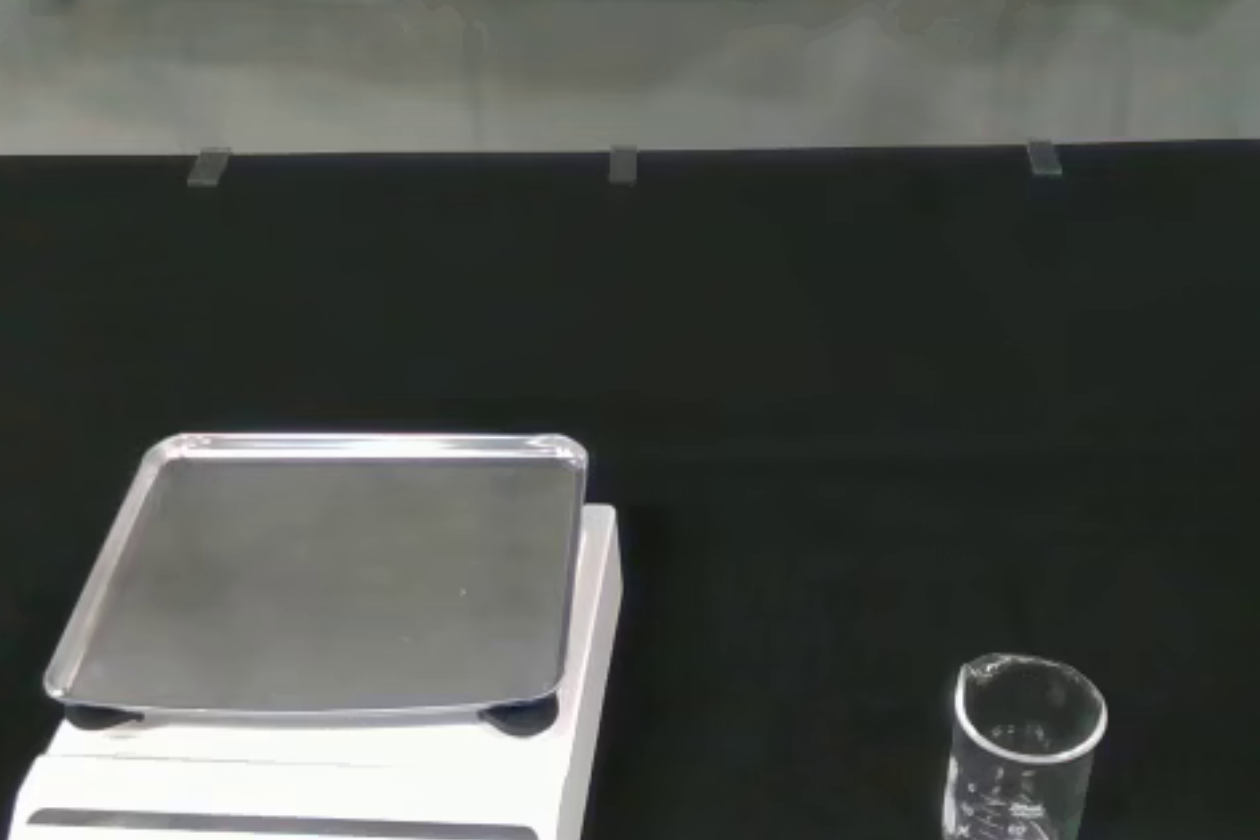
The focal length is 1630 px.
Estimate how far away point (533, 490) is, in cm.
67.6
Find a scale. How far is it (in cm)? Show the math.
Location: (325, 734)
Edges: (66, 706), (586, 794)
Span in the image = √((586 − 66)² + (794 − 706)²) = 527 px
Actual span ≈ 18.7 cm
Depth = focal length × actual span ÷ span in the image = 1630 × 18.7 ÷ 527 = 57.8 cm
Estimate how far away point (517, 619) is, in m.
0.62
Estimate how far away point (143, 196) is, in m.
1.00
